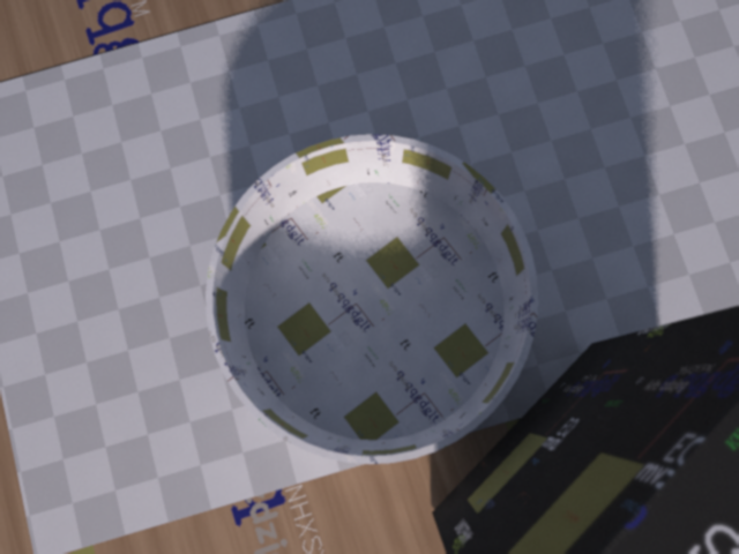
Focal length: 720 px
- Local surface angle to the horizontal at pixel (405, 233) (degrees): 0
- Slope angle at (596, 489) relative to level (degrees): 90
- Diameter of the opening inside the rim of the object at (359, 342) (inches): 5.5
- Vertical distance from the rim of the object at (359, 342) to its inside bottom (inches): 2.1
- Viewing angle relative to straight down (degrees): 9
